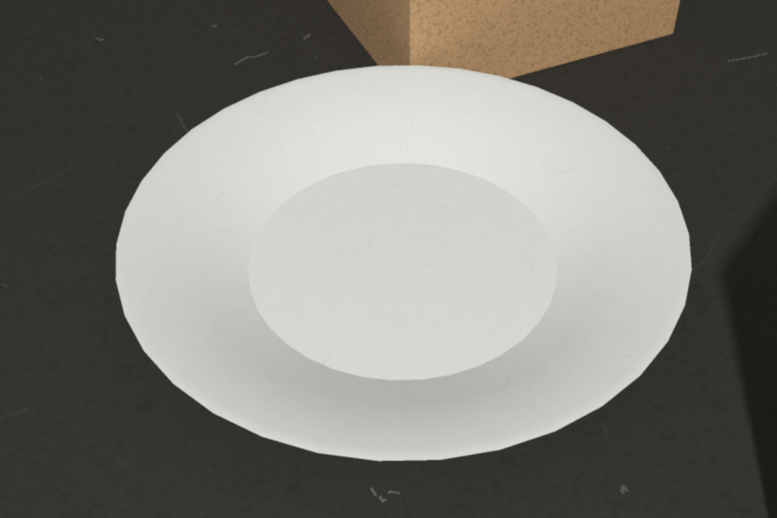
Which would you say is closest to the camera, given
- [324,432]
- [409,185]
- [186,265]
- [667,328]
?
[324,432]

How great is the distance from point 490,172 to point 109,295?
0.422 ft

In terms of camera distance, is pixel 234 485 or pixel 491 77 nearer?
pixel 234 485

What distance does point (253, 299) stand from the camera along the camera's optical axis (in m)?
0.291

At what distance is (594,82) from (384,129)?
0.296 feet

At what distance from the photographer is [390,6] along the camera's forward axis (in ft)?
1.159

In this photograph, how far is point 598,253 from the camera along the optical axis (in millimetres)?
294

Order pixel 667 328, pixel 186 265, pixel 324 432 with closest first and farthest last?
pixel 324 432, pixel 667 328, pixel 186 265

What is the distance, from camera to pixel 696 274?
0.301 m

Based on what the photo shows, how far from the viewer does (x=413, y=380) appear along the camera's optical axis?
26.8cm

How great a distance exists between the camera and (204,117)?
1.190 feet

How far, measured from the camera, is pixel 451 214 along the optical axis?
316 mm

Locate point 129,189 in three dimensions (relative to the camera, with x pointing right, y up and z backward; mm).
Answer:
(-88, 23, -334)

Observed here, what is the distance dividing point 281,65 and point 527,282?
14.9 cm

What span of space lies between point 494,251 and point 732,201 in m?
0.085

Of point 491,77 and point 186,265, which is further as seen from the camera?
point 491,77

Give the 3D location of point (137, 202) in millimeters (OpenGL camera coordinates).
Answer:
(-76, 17, -299)

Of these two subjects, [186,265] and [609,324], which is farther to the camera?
[186,265]

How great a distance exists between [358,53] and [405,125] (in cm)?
6.5

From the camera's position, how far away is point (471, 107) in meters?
0.341

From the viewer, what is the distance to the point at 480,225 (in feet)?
1.025

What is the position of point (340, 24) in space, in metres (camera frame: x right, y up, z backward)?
(-0.020, 0.097, -0.408)

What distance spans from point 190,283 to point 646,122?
0.176m
